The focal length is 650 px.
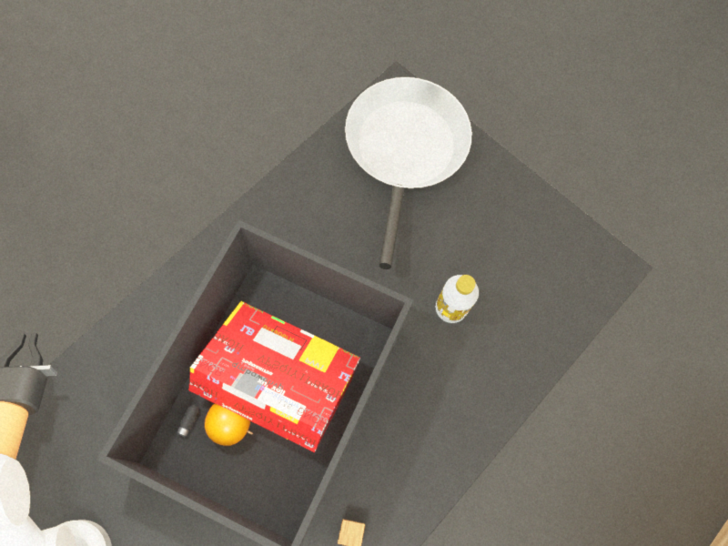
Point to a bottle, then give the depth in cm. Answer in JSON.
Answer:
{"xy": [457, 298], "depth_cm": 106.2}

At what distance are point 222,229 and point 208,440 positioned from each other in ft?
1.24

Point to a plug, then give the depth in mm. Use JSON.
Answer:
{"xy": [188, 420], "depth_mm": 1059}

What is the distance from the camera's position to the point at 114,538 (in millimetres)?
1016

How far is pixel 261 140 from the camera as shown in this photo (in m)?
2.05

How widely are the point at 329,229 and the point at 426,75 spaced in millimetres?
1144

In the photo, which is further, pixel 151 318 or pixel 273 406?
pixel 151 318

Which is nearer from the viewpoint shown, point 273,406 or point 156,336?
point 273,406

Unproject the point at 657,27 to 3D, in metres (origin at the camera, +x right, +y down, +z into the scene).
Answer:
(1.021, -0.853, 2.272)

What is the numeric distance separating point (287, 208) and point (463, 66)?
3.980ft

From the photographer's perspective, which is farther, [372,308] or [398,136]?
[398,136]

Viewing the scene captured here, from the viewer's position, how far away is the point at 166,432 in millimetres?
1070

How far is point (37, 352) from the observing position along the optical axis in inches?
39.11

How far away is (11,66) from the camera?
6.866 feet

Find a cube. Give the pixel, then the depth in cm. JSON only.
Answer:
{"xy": [350, 533], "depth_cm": 100.2}

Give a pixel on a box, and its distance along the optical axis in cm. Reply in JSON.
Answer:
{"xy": [274, 375], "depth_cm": 100.6}

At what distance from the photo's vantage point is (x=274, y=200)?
4.008ft

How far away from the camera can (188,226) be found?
1.94 m

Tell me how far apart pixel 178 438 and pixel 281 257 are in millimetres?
341

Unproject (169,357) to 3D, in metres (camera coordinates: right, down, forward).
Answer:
(-0.287, 0.124, 0.965)

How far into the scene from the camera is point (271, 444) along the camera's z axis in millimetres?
1072
